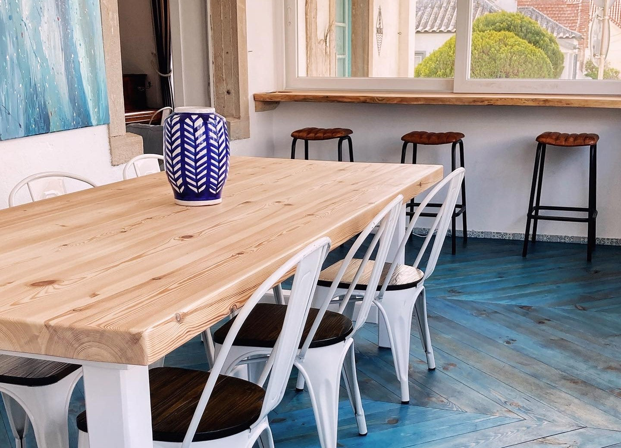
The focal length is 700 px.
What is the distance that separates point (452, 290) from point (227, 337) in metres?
2.70

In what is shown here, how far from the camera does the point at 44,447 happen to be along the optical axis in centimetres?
164

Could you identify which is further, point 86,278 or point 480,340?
point 480,340

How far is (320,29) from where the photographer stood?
5430 mm

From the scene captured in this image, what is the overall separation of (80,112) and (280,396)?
227 cm

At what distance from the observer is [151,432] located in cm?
119

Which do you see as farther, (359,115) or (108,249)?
(359,115)

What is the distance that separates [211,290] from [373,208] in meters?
0.88

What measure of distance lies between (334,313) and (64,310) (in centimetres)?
102

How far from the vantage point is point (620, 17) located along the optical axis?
15.1 ft

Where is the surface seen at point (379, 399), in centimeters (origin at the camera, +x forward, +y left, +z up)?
(253, -25, -63)

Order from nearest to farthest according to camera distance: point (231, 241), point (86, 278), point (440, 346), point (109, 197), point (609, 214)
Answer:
1. point (86, 278)
2. point (231, 241)
3. point (109, 197)
4. point (440, 346)
5. point (609, 214)

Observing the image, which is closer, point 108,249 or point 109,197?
point 108,249

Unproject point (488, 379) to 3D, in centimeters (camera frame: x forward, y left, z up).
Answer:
(267, -68, -59)

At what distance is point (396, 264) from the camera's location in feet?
7.84

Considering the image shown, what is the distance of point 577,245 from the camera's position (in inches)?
187

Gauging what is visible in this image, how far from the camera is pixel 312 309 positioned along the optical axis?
213 centimetres

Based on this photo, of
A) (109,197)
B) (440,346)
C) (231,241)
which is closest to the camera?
(231,241)

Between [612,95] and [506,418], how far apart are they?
301 centimetres

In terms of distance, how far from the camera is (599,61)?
15.3ft

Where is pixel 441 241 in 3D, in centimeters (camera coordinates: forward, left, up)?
(244, -46, -6)

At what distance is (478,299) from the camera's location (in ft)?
11.9

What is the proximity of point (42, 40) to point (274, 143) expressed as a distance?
2641 millimetres
